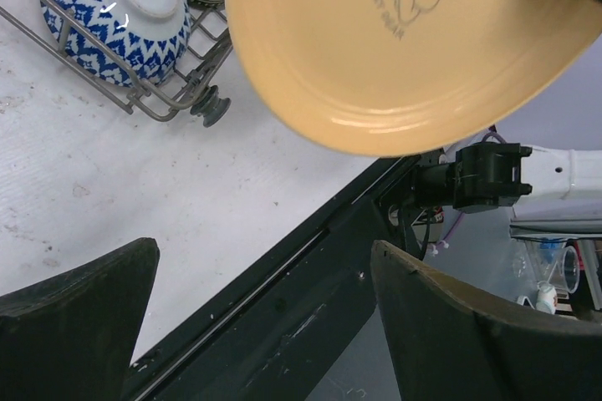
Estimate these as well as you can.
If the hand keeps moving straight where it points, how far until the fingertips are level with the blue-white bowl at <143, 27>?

Along where the gripper points, the separation between its tips and the blue-white bowl at <143, 27> is 18.8 centimetres.

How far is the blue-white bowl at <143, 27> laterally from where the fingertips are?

The side offset from the fingertips to the blue-white bowl at <143, 27> works out to 9.5 centimetres to the left.

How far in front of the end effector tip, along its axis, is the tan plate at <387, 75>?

The fingertips would come level with the tan plate at <387, 75> after a forward move of 11.7 centimetres.

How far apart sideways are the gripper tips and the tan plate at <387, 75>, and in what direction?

The arm's lateral step to align the jaws with the tan plate at <387, 75> is 7.1 centimetres to the right.

